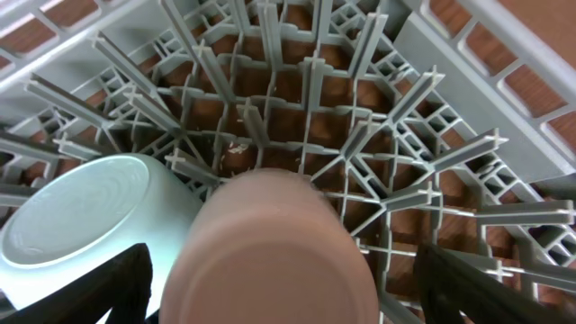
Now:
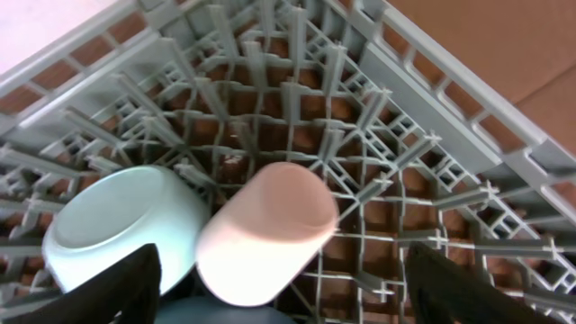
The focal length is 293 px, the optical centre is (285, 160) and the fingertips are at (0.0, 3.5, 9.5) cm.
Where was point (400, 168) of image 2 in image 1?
[438, 171]
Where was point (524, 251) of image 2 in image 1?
out of view
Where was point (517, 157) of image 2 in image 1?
out of view
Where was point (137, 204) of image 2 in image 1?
[113, 207]
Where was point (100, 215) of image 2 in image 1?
[67, 217]
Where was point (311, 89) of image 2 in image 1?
[335, 69]
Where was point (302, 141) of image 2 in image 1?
[320, 131]
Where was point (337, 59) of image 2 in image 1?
[371, 32]
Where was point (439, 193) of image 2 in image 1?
[483, 203]
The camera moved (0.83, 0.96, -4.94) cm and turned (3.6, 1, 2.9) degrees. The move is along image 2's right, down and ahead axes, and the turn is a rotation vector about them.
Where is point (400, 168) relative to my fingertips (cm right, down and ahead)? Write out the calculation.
In image 1: (438, 171)
Lens distortion: small
Corrected for the turn = (438, 171) rotated by (-3.6, -1, -2.9) degrees = (433, 182)
Shift in x = 433 - 400 = 33 px
Pixels from centre = 433 - 285 = 148 px
Depth = (focal length * move right - pixels from centre * move ahead) / shift = (293 * 0.83 - 148 * (-4.94)) / 33 = (243.19 - (-731.12)) / 33 = 974.31 / 33 = 29.5 cm
Right of the camera = (x - centre x) * depth / focal length = (400 - 285) * 29.5 / 293 = 11.6 cm
Down from the camera = (y - centre y) * depth / focal length = (168 - 160) * 29.5 / 293 = 0.8 cm
From the fingertips = (right, down, depth) - fingertips = (11.6, 0.8, 29.5) - (0.0, 3.5, 9.5) = (11.6, -2.7, 20.0) cm
Between the fingers? no
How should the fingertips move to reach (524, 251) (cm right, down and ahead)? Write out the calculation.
In image 1: out of view, so can't triangulate
Estimated depth: about 23.9 cm
Right of the camera: about 19.8 cm
Down from the camera: about 7.5 cm
From the fingertips = (right, down, depth) - fingertips = (19.8, 7.5, 23.9) - (0.0, 3.5, 9.5) = (19.8, 4.0, 14.4) cm
Between the fingers? no
